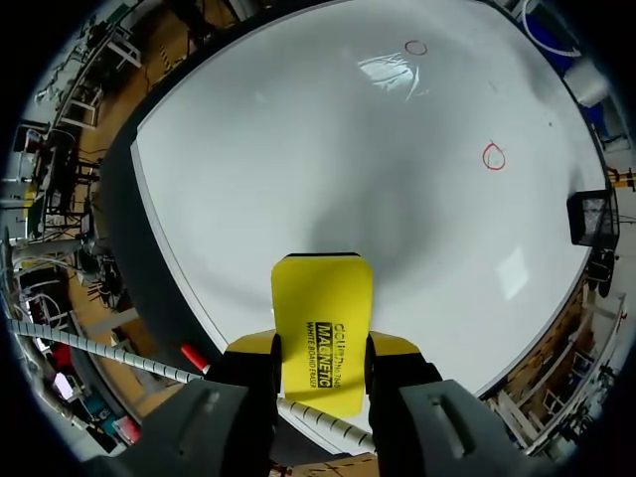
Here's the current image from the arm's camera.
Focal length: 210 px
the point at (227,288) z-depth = 18 centimetres
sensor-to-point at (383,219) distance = 17 centimetres
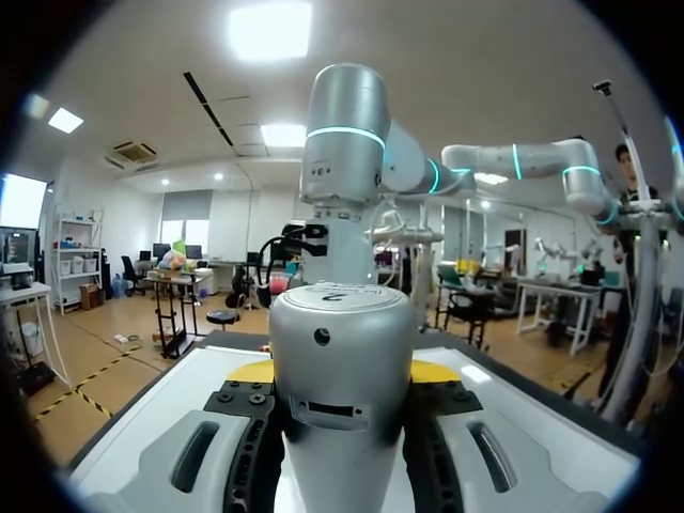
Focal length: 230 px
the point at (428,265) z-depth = 211 centimetres
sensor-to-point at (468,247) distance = 431 centimetres
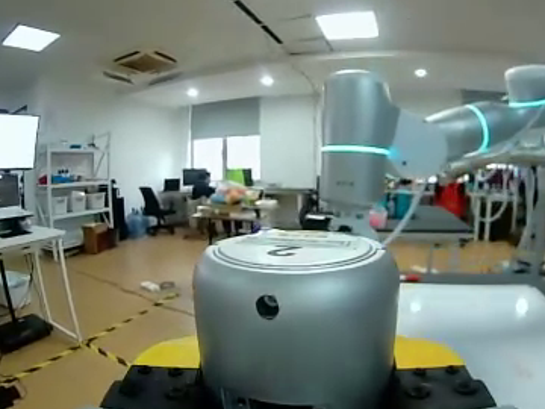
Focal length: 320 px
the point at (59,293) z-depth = 246 centimetres
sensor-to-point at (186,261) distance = 374 centimetres
